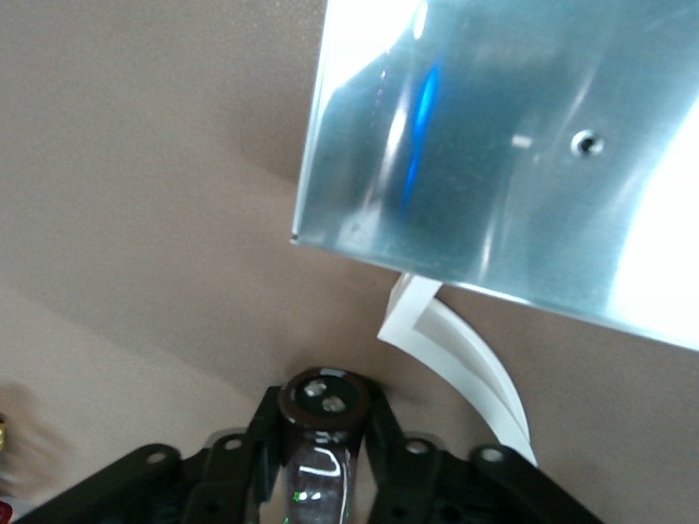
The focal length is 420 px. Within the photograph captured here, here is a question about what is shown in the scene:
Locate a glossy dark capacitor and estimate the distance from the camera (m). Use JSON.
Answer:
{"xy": [320, 431], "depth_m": 0.129}

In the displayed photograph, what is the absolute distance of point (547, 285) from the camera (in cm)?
8.6

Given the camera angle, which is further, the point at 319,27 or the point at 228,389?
the point at 228,389

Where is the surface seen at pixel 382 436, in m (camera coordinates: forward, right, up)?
(0.126, 0.009, -0.051)

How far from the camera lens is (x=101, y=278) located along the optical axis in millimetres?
155

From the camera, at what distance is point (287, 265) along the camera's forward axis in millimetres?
139

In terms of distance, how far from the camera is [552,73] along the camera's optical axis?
72 millimetres

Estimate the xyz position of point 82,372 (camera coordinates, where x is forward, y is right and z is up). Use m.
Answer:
(0.177, -0.114, -0.045)

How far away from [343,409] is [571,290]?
0.080 meters

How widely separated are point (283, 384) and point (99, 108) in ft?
0.346

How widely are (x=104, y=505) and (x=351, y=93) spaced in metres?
0.101

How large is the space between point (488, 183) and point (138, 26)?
10.7cm

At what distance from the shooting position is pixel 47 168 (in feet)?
0.462

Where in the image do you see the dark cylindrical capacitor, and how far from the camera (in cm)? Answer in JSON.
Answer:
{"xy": [321, 406], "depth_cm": 13.7}

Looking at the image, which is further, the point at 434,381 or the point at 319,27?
the point at 434,381

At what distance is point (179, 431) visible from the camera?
18.1 centimetres

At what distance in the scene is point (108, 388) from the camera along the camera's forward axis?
178 mm

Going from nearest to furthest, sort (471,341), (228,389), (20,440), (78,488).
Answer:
(78,488), (471,341), (228,389), (20,440)

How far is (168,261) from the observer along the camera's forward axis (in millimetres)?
147
